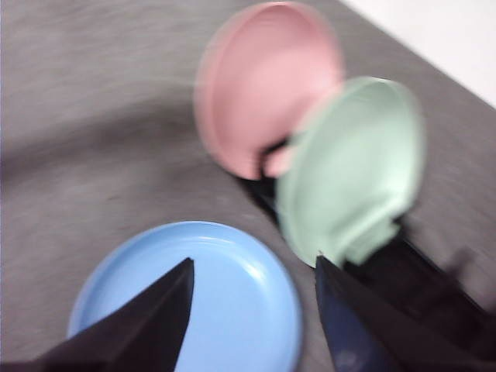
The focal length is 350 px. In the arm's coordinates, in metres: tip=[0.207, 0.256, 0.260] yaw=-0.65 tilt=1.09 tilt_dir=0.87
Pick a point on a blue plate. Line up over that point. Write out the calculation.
Blue plate: at (210, 287)
Where the gripper would land: below the image
Gap right in the image ≈ -0.022 m
Gap up in the image ≈ 0.096 m
Image right, in the arm's axes = (cos(yaw), sin(yaw)) = (cos(-0.65), sin(-0.65)) = (0.796, -0.605)
Image up, in the arm's axes = (-sin(yaw), cos(yaw)) = (0.605, 0.796)
Move = gap right × image right + gap up × image up = -0.022 × (0.796, -0.605) + 0.096 × (0.605, 0.796) = (0.041, 0.090) m
Goal = tip + move = (0.207, 0.256) + (0.041, 0.090) = (0.248, 0.346) m
Distance to move = √(0.041² + 0.090²) = 0.099 m
Lined up before the move (within 0.02 m)? 0.099 ≥ 0.02, so no
